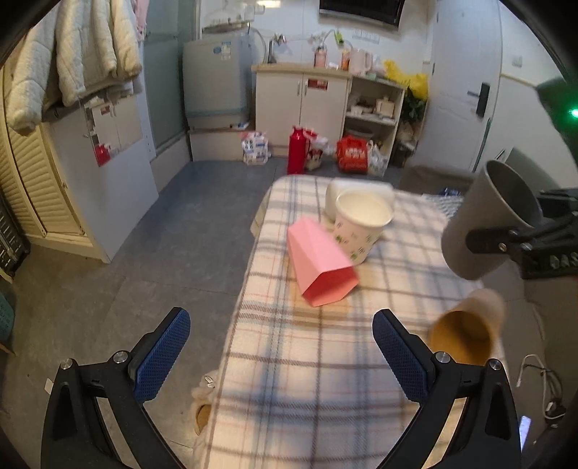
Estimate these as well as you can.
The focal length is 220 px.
[request] Estimate how far from the lens point column 445, row 189 is.
[reply] 31.8 in
[request] Determine whether point column 102, row 335 or point column 383, row 143 is closer to the camera.
[reply] point column 102, row 335
[request] What's the distance from my viewpoint to point column 361, row 184?
[reply] 12.6 in
